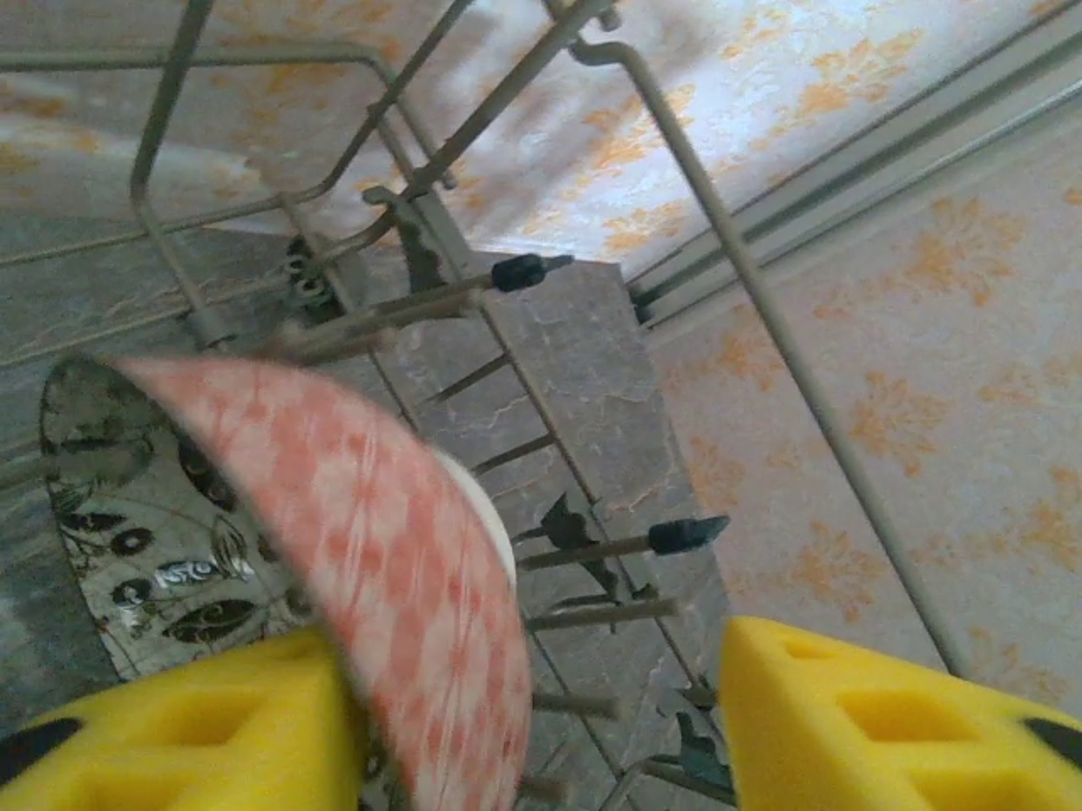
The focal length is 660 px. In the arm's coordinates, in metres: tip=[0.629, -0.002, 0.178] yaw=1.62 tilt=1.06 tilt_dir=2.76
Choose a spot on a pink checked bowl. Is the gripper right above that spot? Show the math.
Pink checked bowl: pixel (381, 541)
Where the gripper would land: (509, 654)
Offset right in the picture ≈ -0.025 m
Offset up in the picture ≈ 0.011 m
Picture right, in the arm's axes = (cos(yaw), sin(yaw)) = (cos(1.62), sin(1.62)) = (-0.049, 0.999)
Picture up, in the arm's axes = (-sin(yaw), cos(yaw)) = (-0.999, -0.049)
Move = offset right × picture right + offset up × picture up = -0.025 × (-0.049, 0.999) + 0.011 × (-0.999, -0.049) = (-0.010, -0.026) m
Target = tip + move = (0.629, -0.002) + (-0.010, -0.026) = (0.619, -0.028) m
Distance to move = √((-0.010)² + (-0.026)²) = 0.028 m
Lined up (within 0.02 m)? 0.028 ≥ 0.02, so no
